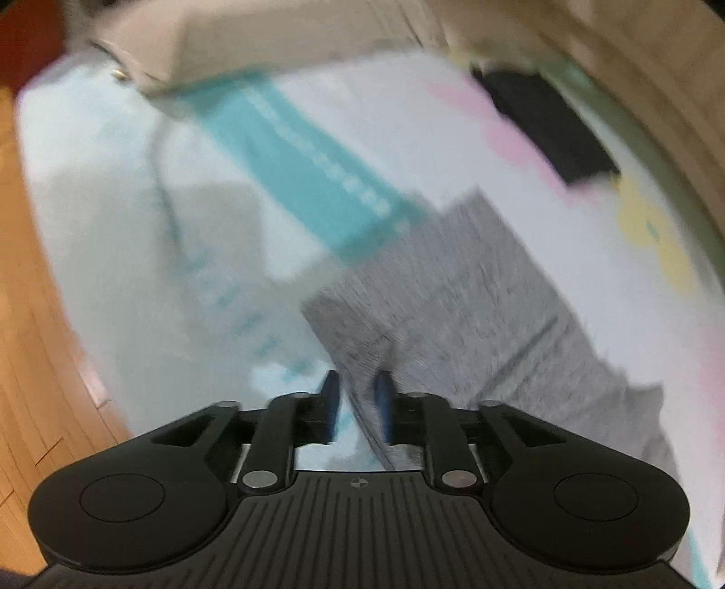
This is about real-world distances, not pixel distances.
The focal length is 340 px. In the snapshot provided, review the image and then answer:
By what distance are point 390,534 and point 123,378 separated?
196 mm

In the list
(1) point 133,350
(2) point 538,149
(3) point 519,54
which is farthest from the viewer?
(3) point 519,54

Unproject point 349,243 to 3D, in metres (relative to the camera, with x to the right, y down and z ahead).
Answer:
(-0.014, -0.046, 0.248)

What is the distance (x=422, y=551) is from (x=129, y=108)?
1.348ft

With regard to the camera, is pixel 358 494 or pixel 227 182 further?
pixel 227 182

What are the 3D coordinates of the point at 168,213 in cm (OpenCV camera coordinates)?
(-15.0, -7.1, 21.8)

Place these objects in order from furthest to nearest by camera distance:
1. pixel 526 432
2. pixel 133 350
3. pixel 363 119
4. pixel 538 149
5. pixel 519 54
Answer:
pixel 519 54, pixel 538 149, pixel 363 119, pixel 133 350, pixel 526 432

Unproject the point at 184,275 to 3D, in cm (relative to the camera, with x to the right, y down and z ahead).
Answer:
(-12.3, -2.1, 20.6)

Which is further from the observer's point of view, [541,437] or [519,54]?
[519,54]

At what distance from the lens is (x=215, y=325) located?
0.200 meters

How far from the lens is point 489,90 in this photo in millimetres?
433

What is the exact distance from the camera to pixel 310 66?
0.331 metres

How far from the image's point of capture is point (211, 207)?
22.9 cm

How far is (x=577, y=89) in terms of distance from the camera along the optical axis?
2.086 feet

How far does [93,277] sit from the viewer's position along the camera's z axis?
0.184 metres

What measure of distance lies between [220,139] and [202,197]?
0.068 meters

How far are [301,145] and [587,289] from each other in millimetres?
328

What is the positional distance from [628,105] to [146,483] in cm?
125.8

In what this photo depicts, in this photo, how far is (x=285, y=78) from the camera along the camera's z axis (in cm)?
30.9

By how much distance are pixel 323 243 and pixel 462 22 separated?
544 millimetres

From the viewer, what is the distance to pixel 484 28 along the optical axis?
1.565 ft

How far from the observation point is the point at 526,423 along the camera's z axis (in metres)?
0.084

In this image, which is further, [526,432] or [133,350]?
[133,350]
